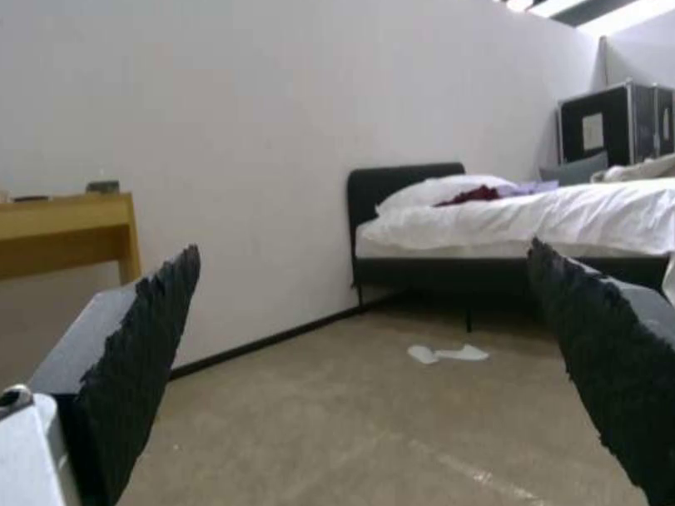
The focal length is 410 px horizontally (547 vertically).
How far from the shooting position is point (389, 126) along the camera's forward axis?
330.8 centimetres

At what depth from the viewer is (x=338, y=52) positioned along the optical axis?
3022 millimetres

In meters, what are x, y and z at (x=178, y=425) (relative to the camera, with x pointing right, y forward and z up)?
(-0.674, 1.696, -0.550)

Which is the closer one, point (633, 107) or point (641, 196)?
point (641, 196)

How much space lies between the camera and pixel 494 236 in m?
2.130

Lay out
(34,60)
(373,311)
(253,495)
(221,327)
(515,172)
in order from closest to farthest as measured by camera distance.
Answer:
(253,495), (34,60), (221,327), (373,311), (515,172)

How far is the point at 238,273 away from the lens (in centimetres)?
249.4

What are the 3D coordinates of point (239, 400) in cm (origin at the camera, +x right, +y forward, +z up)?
(-45.3, 185.2, -51.1)

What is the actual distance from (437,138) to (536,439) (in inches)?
107.26

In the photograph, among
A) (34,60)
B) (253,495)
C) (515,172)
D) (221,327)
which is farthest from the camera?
(515,172)

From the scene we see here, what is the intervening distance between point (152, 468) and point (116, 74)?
1557mm

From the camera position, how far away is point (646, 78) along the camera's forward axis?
5.351 m

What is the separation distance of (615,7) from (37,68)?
274.07 inches

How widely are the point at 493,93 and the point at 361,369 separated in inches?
123.92

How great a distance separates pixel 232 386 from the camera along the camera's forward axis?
2.038 meters

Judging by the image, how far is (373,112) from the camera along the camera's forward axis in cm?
321.0

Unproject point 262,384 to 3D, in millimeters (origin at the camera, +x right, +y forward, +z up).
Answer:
(-373, 2005, -490)

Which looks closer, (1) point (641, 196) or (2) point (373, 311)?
(1) point (641, 196)

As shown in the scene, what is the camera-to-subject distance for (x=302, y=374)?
2049mm

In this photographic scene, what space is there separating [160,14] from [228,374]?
155.7 centimetres

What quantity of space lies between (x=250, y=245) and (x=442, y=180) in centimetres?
146.7

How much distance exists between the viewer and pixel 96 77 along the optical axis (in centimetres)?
207.4
